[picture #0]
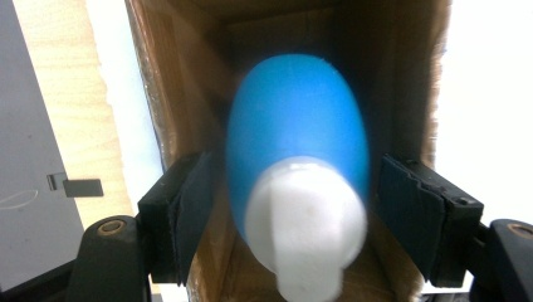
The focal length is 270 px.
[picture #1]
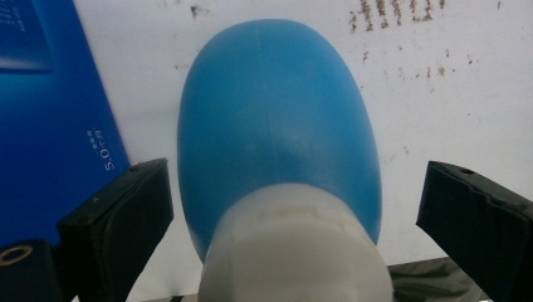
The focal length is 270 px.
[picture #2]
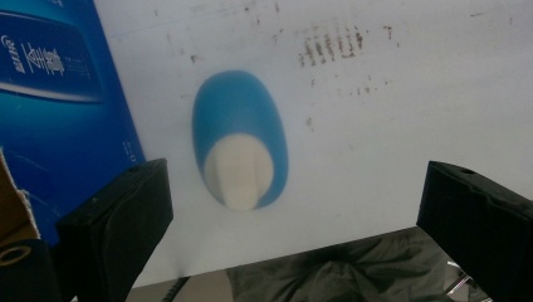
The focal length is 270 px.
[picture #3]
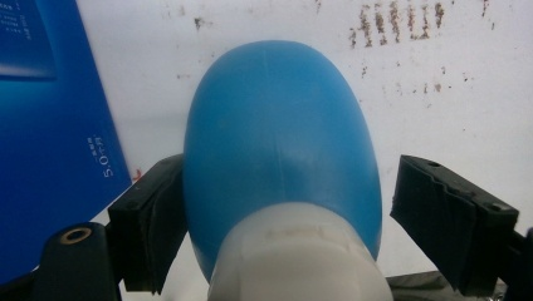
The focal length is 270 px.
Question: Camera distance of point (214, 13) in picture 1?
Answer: Its depth is about 7.8 in.

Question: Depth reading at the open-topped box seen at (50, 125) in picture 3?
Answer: The open-topped box seen at (50, 125) in picture 3 sits about 6.2 in away.

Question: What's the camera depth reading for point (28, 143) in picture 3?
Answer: Its depth is about 5.6 in.

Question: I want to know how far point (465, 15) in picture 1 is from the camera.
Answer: I'd estimate 8.0 in.

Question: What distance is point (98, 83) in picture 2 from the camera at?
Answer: That's 10.0 in.

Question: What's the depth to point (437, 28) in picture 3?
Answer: That's 8.2 in.

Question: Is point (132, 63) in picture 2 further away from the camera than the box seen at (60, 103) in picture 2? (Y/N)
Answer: Y.

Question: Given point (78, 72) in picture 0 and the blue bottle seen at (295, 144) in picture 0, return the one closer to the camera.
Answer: The blue bottle seen at (295, 144) in picture 0, by the look of it.

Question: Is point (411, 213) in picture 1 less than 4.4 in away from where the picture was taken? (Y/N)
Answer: N.

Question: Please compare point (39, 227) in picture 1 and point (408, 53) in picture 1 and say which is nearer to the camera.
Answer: Point (39, 227) in picture 1 is closest.

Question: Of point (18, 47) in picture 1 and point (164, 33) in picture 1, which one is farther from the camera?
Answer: That would be point (164, 33) in picture 1.

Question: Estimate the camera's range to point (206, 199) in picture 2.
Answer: That's 13.0 in.

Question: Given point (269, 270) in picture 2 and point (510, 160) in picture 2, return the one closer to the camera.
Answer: Pretty sure it's point (510, 160) in picture 2.

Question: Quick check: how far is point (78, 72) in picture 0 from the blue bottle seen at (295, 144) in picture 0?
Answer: Around 11.2 in, point to point.

